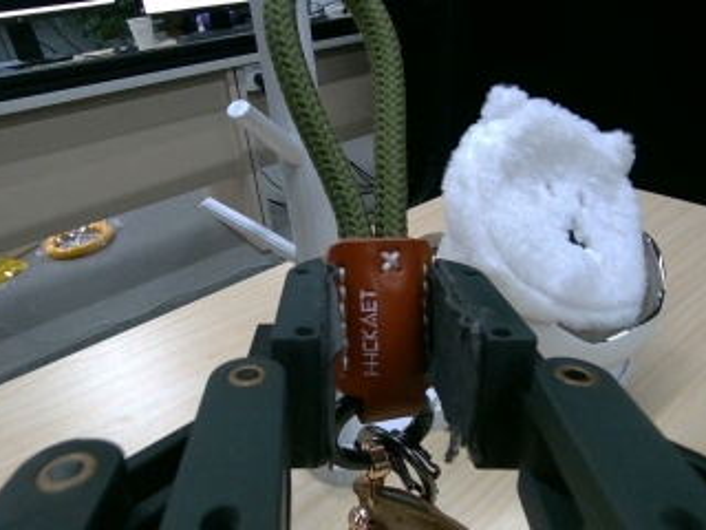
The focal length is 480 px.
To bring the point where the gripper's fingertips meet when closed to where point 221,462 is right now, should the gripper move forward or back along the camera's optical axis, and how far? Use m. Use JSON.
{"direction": "back", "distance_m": 0.061}

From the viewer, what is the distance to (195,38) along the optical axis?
54.24 inches

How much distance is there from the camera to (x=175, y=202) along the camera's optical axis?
248.0cm

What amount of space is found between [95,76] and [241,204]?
807mm

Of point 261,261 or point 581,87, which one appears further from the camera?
point 261,261

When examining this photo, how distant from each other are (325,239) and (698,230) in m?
0.436

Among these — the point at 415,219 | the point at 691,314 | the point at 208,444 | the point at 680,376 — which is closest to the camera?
the point at 208,444

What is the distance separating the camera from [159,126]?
1.491 m

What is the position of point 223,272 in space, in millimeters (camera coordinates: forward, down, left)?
(1844, 30, 499)

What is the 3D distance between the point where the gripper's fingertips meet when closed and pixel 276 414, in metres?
0.057

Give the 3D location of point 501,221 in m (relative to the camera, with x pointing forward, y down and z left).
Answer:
(0.239, -0.021, -0.074)

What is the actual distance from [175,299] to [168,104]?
2.198ft

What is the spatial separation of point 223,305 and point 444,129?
44.23 inches

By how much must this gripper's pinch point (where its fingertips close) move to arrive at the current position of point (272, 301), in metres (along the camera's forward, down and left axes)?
(0.334, 0.027, 0.083)

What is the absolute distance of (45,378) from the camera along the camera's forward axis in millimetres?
385

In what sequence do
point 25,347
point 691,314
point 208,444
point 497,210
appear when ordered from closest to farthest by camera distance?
point 208,444, point 497,210, point 691,314, point 25,347

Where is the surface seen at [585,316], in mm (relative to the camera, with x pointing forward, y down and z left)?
(255, 27, -123)

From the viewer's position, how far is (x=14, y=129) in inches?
52.17

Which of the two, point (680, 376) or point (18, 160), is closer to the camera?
point (680, 376)

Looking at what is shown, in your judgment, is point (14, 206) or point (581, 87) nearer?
point (581, 87)

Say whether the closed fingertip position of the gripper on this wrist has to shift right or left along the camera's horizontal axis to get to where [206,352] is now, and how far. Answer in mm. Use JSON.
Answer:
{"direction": "left", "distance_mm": 129}

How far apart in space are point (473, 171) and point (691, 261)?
310 mm

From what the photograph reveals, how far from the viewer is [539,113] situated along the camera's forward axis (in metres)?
0.267

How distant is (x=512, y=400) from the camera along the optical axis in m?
0.075

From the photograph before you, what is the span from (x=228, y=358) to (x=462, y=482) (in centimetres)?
20.3

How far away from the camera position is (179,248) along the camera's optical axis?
2.056m

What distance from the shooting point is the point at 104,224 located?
2.185 meters
